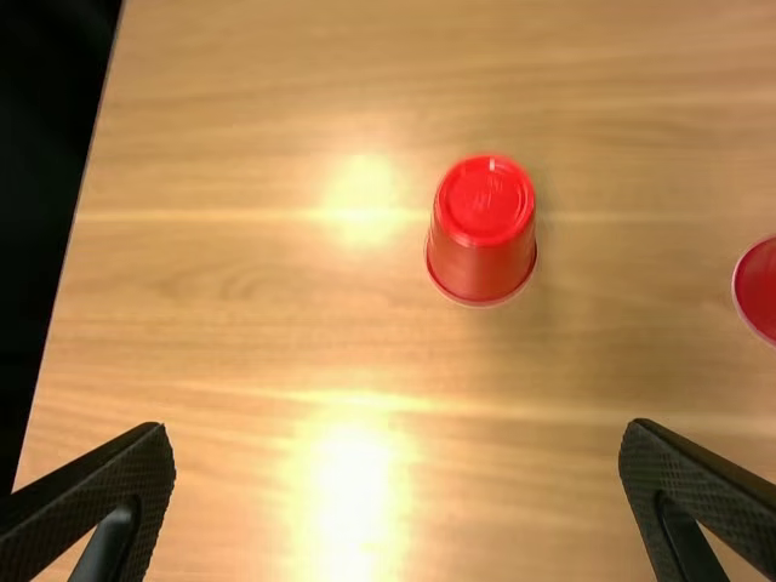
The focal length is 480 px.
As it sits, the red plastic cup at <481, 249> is 11.4 cm tall.
